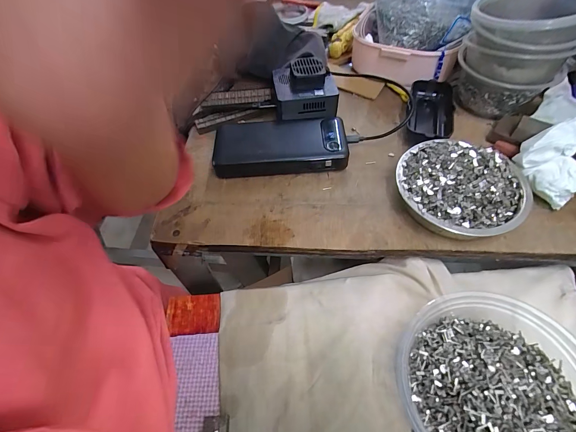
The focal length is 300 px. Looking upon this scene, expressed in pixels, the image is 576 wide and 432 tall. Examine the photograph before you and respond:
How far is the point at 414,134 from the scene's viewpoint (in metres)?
0.348

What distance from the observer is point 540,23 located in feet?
0.951

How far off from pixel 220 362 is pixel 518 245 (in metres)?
0.297

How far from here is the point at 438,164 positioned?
1.025ft

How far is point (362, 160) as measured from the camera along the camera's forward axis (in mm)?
364

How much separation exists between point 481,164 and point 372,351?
0.215 metres

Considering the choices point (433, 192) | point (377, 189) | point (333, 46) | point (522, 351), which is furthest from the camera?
point (333, 46)

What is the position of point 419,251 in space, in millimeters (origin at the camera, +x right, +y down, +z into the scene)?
(127, 34, 294)

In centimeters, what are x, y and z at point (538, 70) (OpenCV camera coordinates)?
(27.0, -15.8, 32.8)

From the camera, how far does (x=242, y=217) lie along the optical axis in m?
0.324

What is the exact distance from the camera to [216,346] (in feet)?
0.908

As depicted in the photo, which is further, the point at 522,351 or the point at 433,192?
the point at 433,192

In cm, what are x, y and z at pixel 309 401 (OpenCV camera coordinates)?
(1.8, 14.9, 24.5)

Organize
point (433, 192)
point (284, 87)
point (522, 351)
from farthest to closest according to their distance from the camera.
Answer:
point (284, 87) → point (433, 192) → point (522, 351)

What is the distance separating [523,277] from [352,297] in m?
0.175

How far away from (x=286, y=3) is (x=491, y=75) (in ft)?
1.320

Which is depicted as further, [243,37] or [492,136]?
[243,37]

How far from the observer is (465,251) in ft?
0.956

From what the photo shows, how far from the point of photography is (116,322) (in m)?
0.220

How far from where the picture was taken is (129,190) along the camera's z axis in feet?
0.668

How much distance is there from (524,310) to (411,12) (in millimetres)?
369

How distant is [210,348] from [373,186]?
234 millimetres

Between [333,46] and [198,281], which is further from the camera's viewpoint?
[333,46]
